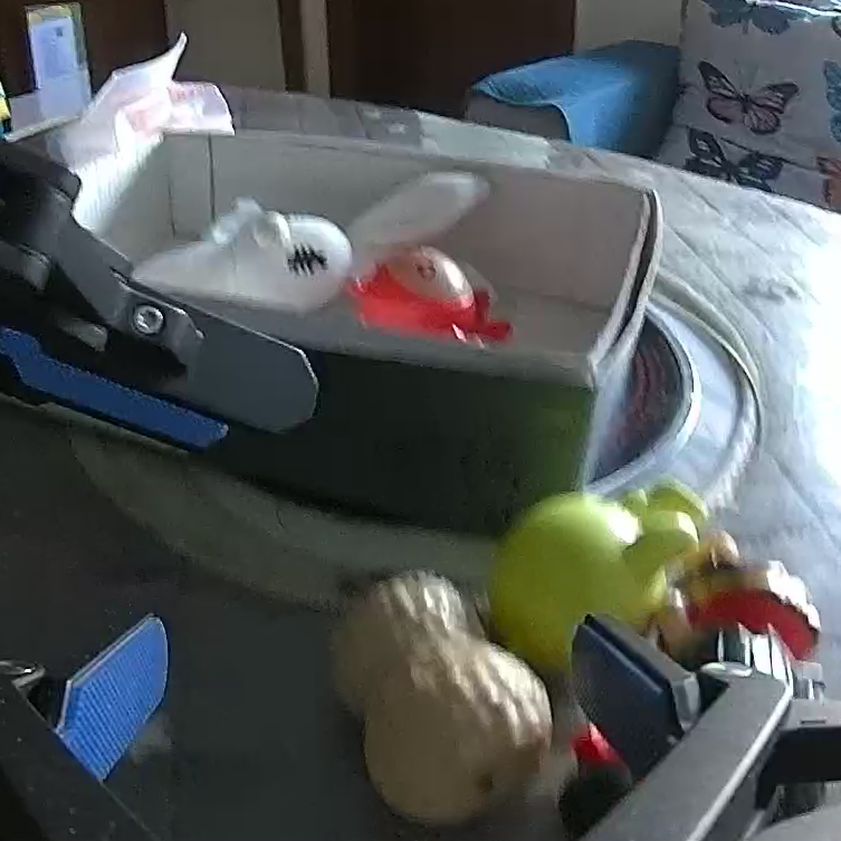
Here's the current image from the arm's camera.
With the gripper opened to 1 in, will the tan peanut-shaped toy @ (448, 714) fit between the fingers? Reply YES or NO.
NO
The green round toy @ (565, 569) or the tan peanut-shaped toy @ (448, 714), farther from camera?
green round toy
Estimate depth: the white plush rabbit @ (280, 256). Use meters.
0.37
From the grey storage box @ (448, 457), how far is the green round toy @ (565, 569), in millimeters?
69
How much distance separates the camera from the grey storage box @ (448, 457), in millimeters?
264
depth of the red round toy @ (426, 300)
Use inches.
13
